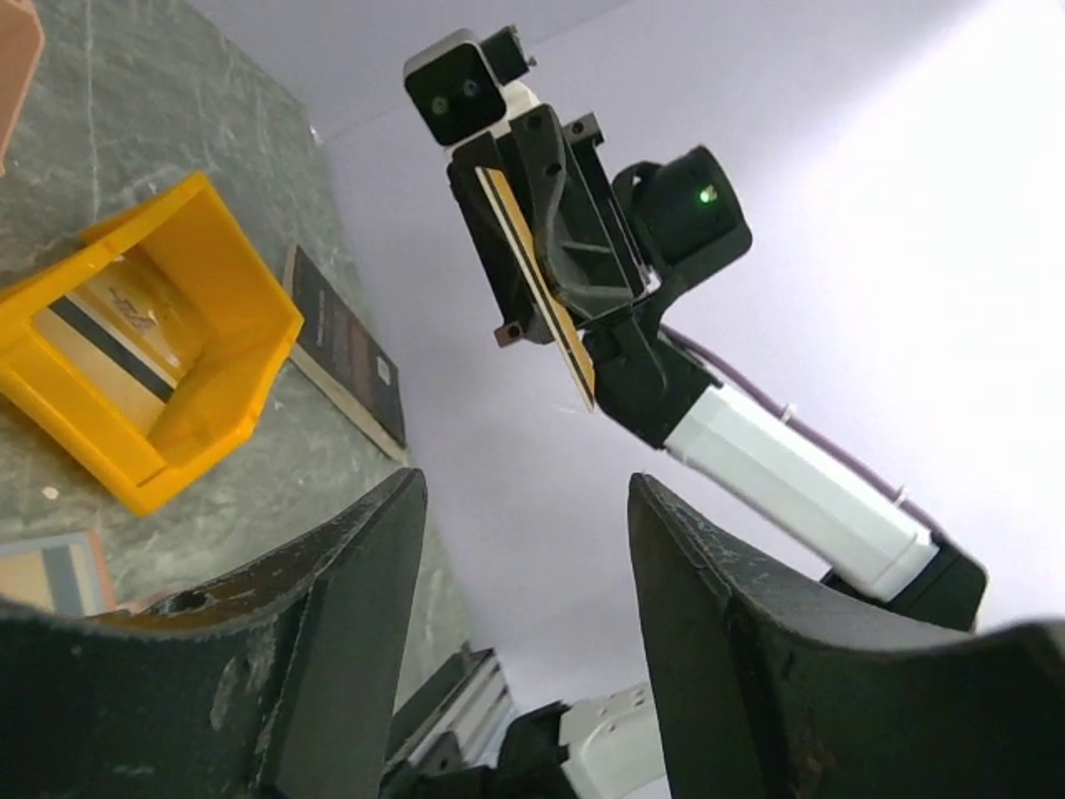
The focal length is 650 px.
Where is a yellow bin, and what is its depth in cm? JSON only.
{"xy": [145, 348], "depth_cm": 40.1}
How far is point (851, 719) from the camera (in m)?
0.053
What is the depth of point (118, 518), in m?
0.357
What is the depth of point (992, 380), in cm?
69.7
